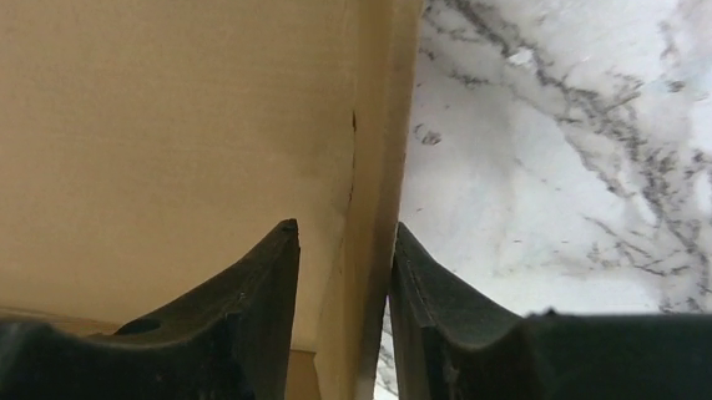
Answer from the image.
Q1. What's the forward offset of the cardboard at <186, 47> from the fingertips along the tool axis?
A1. About 4.2 cm along the axis.

Q2. Left or right of the claw is the cardboard at <186, 47>?
A2. Left.

